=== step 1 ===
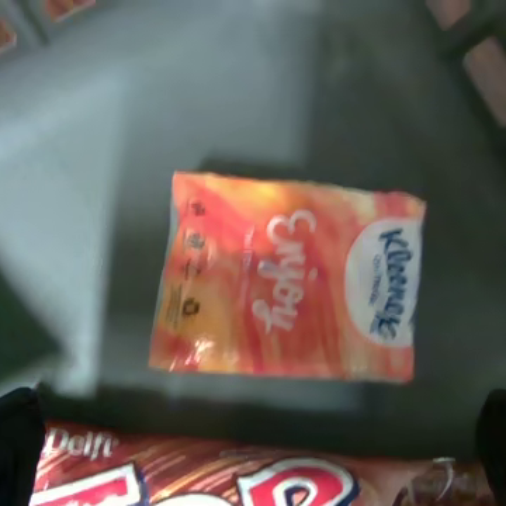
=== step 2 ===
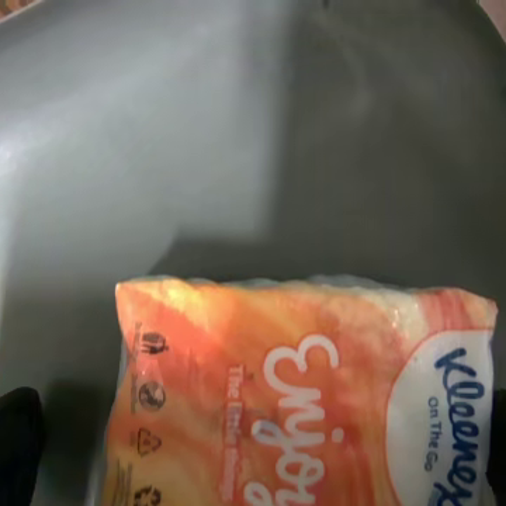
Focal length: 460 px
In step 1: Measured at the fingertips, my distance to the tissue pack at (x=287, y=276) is 4.0cm.
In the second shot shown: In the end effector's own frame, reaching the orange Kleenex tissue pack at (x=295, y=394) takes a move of 0.8cm right, 1.6cm up and 1.1cm back.
